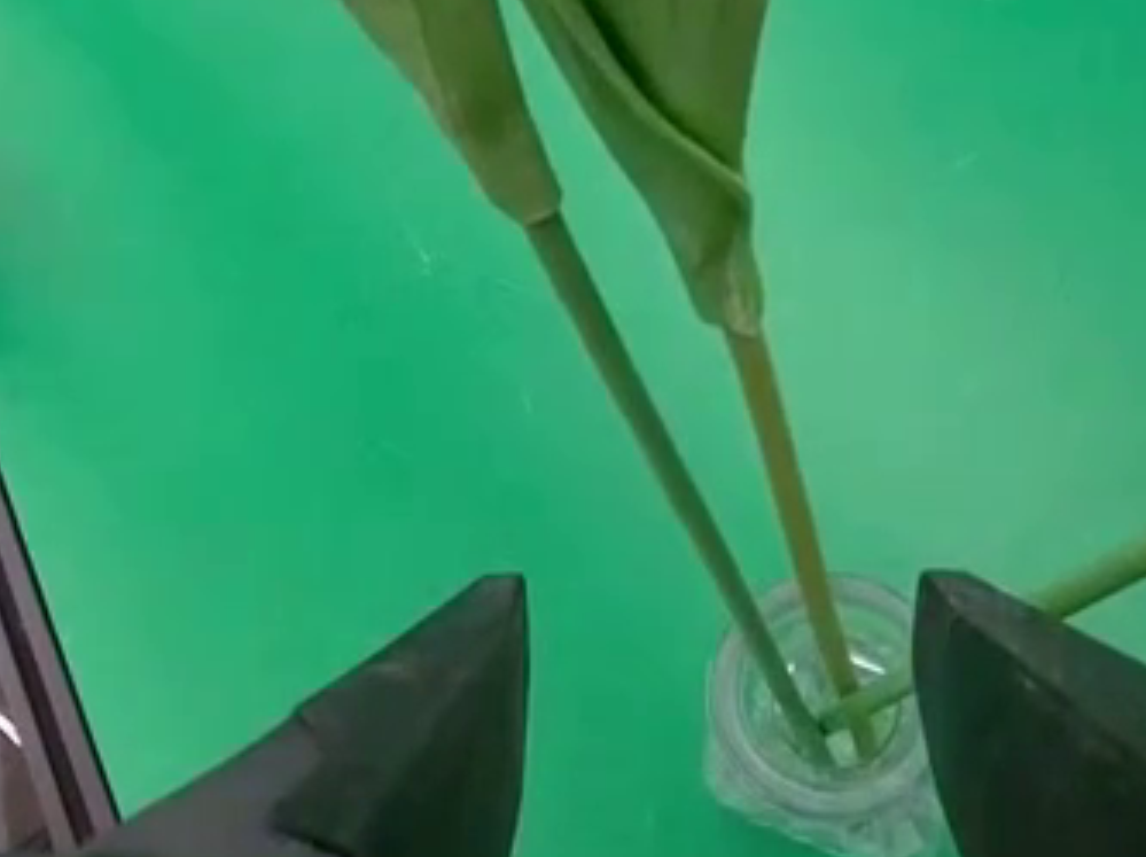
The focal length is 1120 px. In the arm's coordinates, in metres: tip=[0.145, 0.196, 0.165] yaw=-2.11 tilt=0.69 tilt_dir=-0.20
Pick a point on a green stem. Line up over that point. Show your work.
Green stem: at (1109, 566)
Where the gripper would land: (859, 703)
Error right in the image: about 0.062 m
Error up in the image: about 0.031 m
Image right, in the arm's axes = (cos(yaw), sin(yaw)) = (cos(-2.11), sin(-2.11)) = (-0.513, -0.858)
Image up, in the arm's axes = (-sin(yaw), cos(yaw)) = (0.858, -0.513)
Move = error right * image right + error up * image up = 0.062 * (-0.513, -0.858) + 0.031 * (0.858, -0.513) = (-0.005, -0.069) m
New position = tip + move = (0.145, 0.196) + (-0.005, -0.069) = (0.140, 0.127) m
Distance to move = sqrt((-0.005)^2 + (-0.069)^2) = 0.069 m
Lined up to begin with (within 0.02 m)? 0.069 >= 0.02, so no
